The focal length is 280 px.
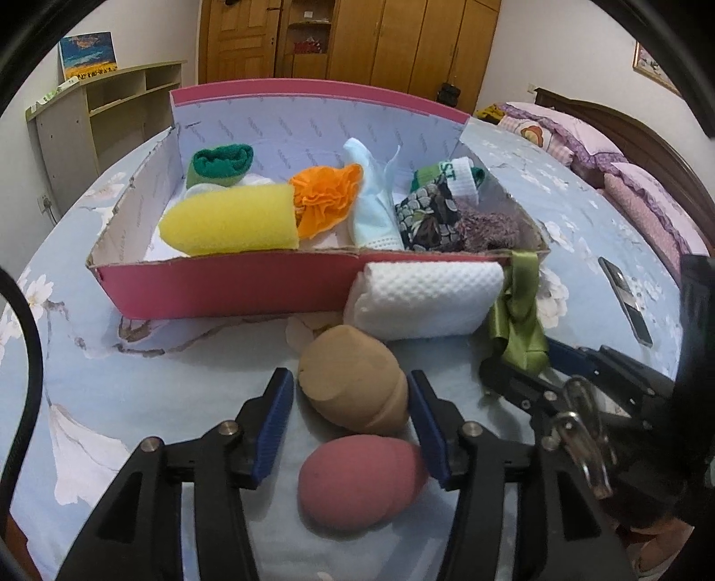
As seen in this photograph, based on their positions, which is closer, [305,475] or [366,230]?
[305,475]

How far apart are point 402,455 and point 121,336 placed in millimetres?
153

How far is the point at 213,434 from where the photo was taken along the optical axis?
7.0cm

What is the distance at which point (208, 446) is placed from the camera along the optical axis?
2.55 inches

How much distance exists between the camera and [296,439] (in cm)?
10.8

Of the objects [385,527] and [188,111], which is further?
[188,111]

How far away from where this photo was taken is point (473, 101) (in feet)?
6.934

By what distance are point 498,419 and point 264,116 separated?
0.913 ft

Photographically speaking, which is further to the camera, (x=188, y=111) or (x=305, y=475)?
(x=188, y=111)

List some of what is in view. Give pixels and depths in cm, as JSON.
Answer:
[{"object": "tan rolled stocking", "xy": [352, 385], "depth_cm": 9.6}, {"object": "green rolled sock", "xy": [220, 163], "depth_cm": 15.3}, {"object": "pink cardboard box", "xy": [232, 286], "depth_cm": 11.7}, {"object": "orange ruffle", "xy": [325, 197], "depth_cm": 13.2}, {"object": "pale blue cloth", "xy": [373, 210], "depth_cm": 13.6}, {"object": "patterned fabric", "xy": [429, 219], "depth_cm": 14.5}]

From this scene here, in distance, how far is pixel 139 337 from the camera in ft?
0.386

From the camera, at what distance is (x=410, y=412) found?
10.5 centimetres

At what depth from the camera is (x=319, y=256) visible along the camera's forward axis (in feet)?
0.358

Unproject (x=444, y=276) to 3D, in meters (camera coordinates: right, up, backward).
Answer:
(0.042, 0.012, -0.113)

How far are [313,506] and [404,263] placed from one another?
99mm

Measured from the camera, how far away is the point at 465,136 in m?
0.598

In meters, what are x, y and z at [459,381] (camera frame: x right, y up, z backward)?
(0.062, -0.042, -0.137)

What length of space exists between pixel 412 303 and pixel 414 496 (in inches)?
3.01
